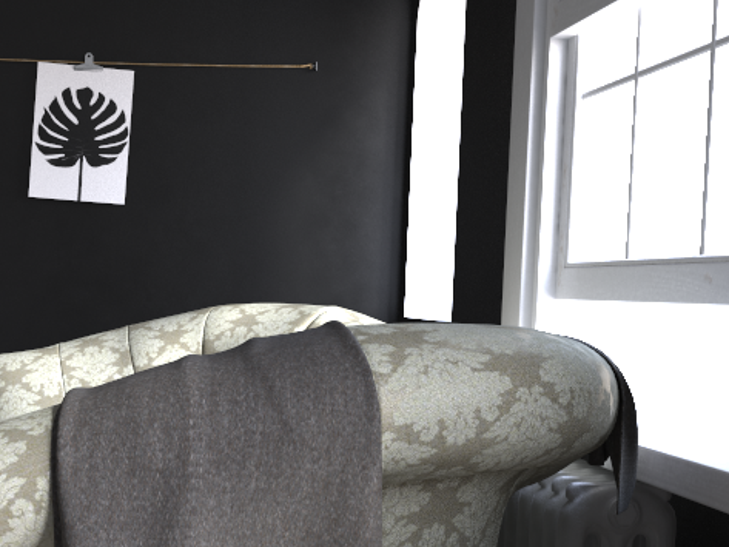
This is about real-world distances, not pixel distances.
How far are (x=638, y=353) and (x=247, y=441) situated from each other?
255cm

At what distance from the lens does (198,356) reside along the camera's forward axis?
69.4 inches

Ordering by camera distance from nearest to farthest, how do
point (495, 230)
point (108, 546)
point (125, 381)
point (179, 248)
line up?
point (108, 546) → point (125, 381) → point (495, 230) → point (179, 248)

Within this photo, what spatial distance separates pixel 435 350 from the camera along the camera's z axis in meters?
1.77

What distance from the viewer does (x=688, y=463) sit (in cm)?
235

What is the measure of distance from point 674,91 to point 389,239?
2.99m

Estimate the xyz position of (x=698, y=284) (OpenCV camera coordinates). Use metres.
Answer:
(0.71, 0.02, 2.91)

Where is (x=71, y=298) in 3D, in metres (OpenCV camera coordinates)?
(-1.25, 0.11, 5.82)

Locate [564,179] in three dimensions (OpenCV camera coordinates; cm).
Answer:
(55, -26, 380)

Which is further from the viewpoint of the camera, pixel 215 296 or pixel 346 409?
pixel 215 296

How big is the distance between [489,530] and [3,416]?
88.0 inches

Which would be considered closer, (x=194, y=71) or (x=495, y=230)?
(x=495, y=230)

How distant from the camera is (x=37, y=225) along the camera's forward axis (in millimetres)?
5802

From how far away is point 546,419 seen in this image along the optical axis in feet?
6.02

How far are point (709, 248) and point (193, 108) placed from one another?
11.2 ft

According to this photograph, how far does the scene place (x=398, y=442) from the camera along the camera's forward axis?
1.71 meters

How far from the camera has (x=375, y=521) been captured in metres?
1.67

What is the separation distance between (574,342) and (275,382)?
21.4 inches

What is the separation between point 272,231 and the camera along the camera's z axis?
5988 mm

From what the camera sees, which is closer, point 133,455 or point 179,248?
point 133,455

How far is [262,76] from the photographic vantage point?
599cm

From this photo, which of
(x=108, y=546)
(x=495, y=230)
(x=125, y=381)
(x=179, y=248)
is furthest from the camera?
(x=179, y=248)

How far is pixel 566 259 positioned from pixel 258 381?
2203 mm
